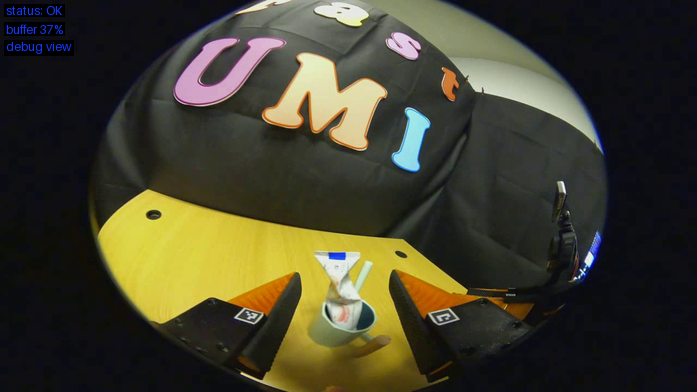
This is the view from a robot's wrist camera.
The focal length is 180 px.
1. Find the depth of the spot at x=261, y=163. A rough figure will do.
Roughly 43 centimetres.
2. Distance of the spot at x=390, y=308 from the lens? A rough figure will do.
Roughly 31 centimetres.
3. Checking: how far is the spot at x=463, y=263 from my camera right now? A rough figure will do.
Roughly 63 centimetres.
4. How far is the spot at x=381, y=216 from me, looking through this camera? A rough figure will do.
Roughly 67 centimetres.
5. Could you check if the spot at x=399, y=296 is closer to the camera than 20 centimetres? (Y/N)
Y.
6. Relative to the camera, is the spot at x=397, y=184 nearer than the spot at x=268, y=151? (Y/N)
N.
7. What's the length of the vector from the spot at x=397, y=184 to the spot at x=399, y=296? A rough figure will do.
Roughly 57 centimetres.
